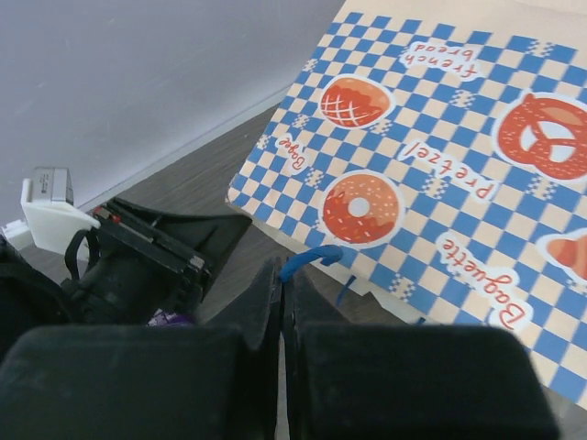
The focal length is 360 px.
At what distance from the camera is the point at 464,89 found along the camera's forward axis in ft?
0.704

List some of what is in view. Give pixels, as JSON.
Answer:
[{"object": "blue cord handle", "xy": [312, 256]}]

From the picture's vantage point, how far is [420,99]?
22.3cm

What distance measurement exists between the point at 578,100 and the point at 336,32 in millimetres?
163

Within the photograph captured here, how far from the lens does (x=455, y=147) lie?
0.673 ft

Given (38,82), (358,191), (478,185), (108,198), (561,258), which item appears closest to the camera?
(561,258)

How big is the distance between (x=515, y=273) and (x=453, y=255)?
0.030 meters

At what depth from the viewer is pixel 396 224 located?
0.660 feet

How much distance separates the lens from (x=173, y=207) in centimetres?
45.5

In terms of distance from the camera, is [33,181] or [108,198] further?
[108,198]

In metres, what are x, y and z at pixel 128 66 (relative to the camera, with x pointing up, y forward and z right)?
(0.165, 0.375, -0.168)

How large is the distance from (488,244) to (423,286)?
0.039 m

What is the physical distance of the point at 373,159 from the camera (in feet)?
0.723

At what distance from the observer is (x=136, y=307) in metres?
0.249

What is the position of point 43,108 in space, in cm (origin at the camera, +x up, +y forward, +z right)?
(12.2, 37.6, -25.8)

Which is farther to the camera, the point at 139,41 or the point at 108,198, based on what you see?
the point at 108,198

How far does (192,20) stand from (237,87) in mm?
104

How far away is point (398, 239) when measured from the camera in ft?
0.648
